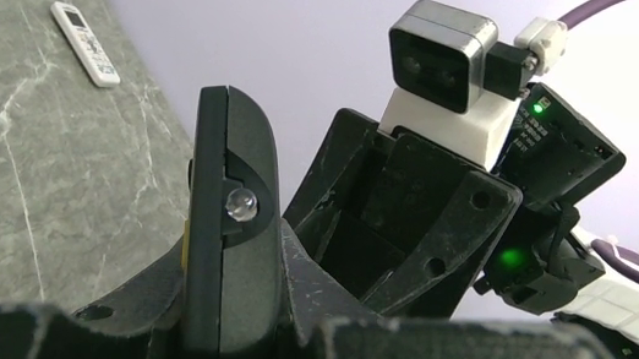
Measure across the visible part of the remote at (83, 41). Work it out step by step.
Real size ≈ 13.5 cm
Edges: (58, 1), (111, 86)
Size in the image = √((111 − 58)² + (86 − 1)²) = 100 px
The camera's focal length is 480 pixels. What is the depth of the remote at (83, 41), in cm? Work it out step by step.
Distance = focal length × real size ÷ size in the image = 480 × 13.5 ÷ 100 = 64.8 cm
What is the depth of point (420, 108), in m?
0.23
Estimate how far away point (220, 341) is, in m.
0.06
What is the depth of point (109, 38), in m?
0.77
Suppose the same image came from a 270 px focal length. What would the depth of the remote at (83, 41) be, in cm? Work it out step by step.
Distance = focal length × real size ÷ size in the image = 270 × 13.5 ÷ 100 = 36.5 cm
